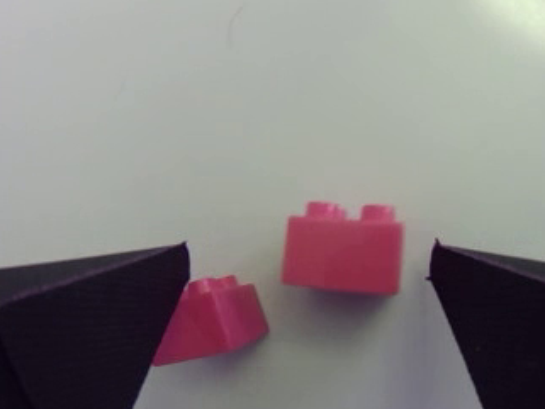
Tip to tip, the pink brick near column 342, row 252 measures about 3.1cm.
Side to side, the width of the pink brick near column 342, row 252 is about 2.1cm.
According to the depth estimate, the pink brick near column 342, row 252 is 9.8cm from the camera.
